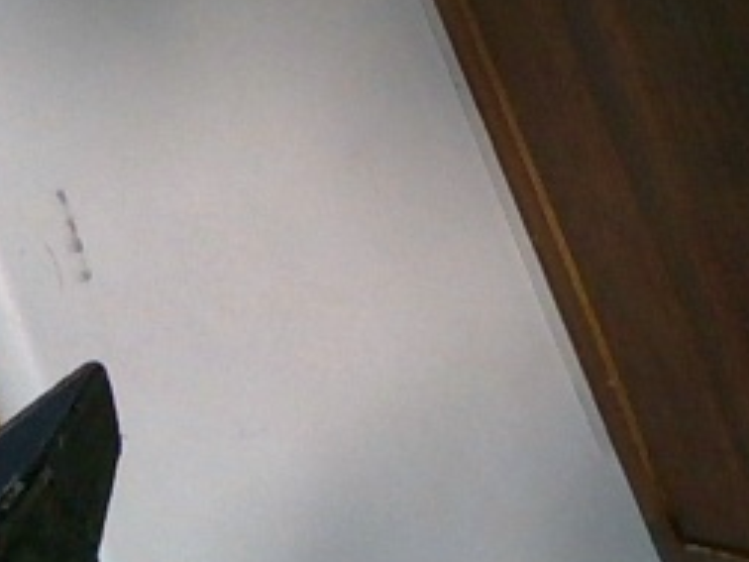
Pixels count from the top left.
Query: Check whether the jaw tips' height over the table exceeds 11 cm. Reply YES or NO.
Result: YES
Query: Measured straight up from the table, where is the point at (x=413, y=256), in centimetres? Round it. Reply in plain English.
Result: The point at (x=413, y=256) is 0 cm above the table.
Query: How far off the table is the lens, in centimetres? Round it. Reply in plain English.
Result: The lens's height over the table is 27 cm.
